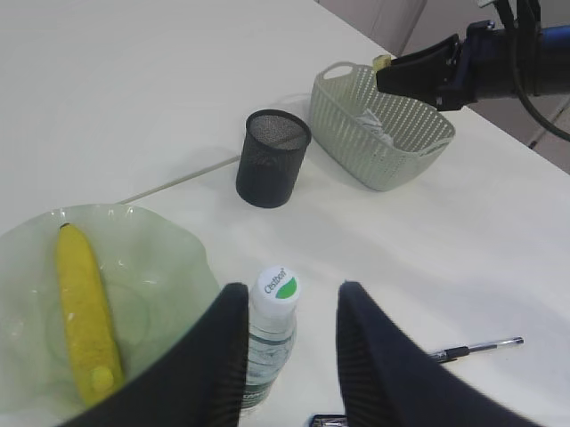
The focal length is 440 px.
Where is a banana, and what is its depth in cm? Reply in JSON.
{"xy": [92, 347], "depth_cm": 37.0}
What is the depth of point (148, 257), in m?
0.460
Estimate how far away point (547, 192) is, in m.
0.769
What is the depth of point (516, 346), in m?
0.526
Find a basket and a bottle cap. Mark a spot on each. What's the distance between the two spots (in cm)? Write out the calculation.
Basket: pixel (380, 160), depth ≈ 61.8 cm
Bottle cap: pixel (273, 295), depth ≈ 28.7 cm
Offset in the image plane ≈ 18.5 cm
Depth offset = 61.8 - 28.7 = 33.1 cm
Total distance = √(offset in the image plane² + depth offset²) = √(18.5² + 33.1²) = 37.9 cm
